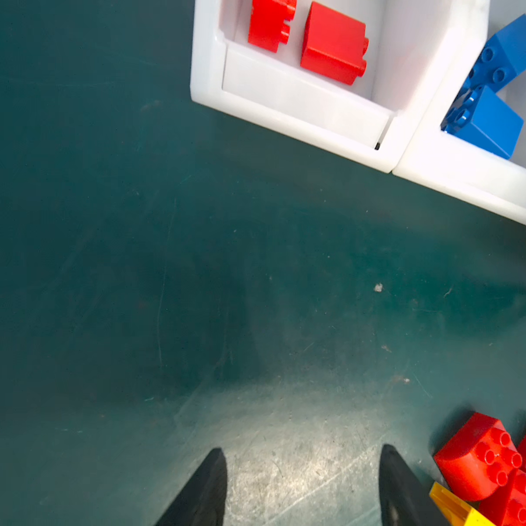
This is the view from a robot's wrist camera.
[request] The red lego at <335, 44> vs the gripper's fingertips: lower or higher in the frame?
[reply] Higher
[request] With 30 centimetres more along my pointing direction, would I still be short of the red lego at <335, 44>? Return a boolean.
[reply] False
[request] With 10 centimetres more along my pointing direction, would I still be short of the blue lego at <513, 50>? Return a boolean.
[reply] True
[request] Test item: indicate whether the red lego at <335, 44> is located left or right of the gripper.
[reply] right
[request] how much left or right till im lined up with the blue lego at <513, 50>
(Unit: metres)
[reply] 0.15 right
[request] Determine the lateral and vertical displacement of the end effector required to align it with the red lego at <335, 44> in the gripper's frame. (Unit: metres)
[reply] 0.02 right / 0.12 up
